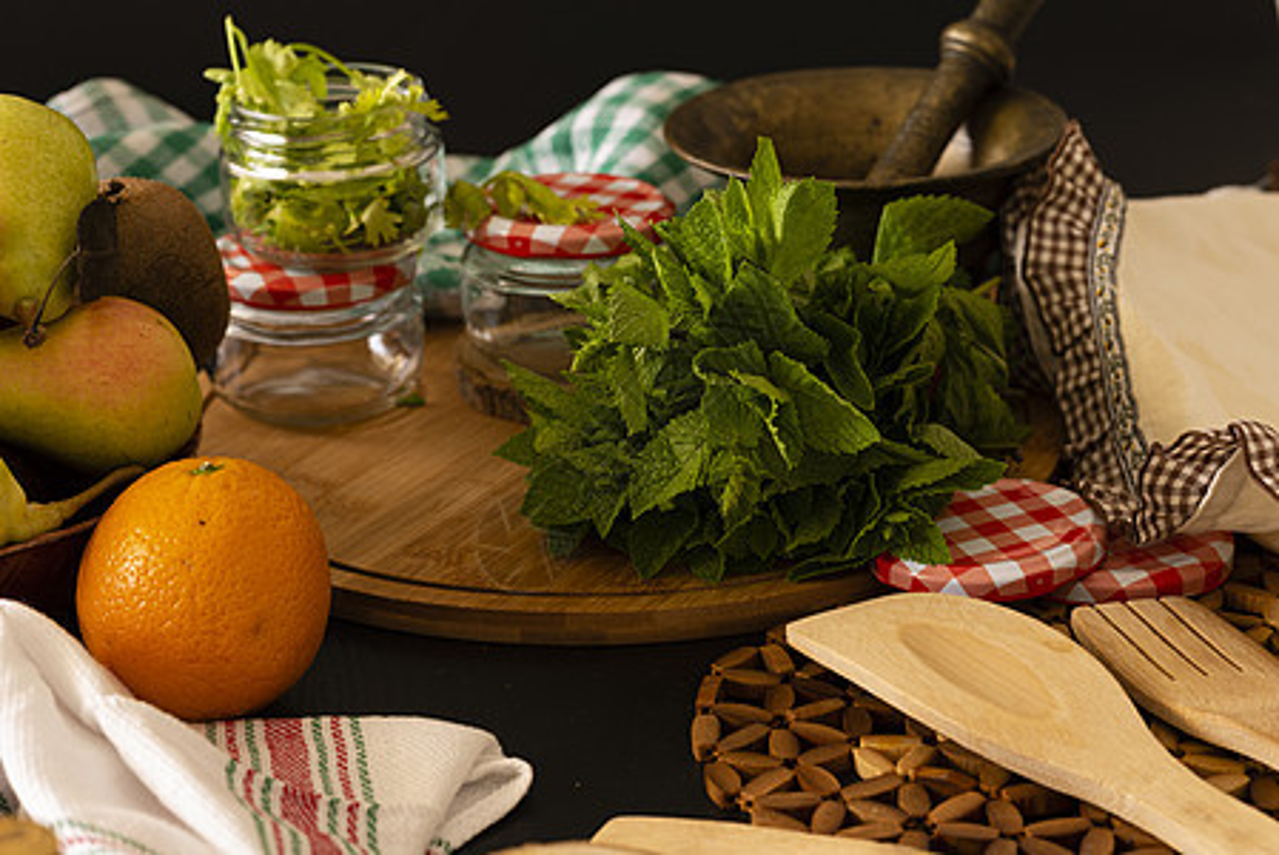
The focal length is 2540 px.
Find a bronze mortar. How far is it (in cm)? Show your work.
Location: (858, 135)
Opposite edges: (667, 123), (1049, 149)
Apparent span = sqrt((1049 - 667)**2 + (149 - 123)**2) = 383 px
Real span ~ 15.8 cm
Distance from the camera = focal length * real span / apparent span = 2540 * 15.8 / 383 = 104.8 cm
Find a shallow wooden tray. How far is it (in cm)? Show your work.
Location: (479, 537)
Opposite edges: (206, 434), (867, 594)
Apparent span = sqrt((867 - 206)**2 + (594 - 434)**2) = 680 px
Real span ~ 24.0 cm
Distance from the camera = focal length * real span / apparent span = 2540 * 24.0 / 680 = 89.6 cm
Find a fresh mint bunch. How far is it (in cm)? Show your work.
Location: (773, 386)
Opposite edges: (511, 460), (1001, 317)
Apparent span = sqrt((1001 - 511)**2 + (460 - 317)**2) = 510 px
Real span ~ 17.3 cm
Distance from the camera = focal length * real span / apparent span = 2540 * 17.3 / 510 = 86.2 cm
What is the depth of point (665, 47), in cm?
145.3
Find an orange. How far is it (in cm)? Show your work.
Location: (206, 588)
Opposite edges: (175, 713), (235, 460)
Apparent span = sqrt((235 - 175)**2 + (713 - 460)**2) = 260 px
Real span ~ 8.1 cm
Distance from the camera = focal length * real span / apparent span = 2540 * 8.1 / 260 = 79.1 cm
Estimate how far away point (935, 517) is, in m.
0.88
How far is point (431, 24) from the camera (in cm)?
143.4
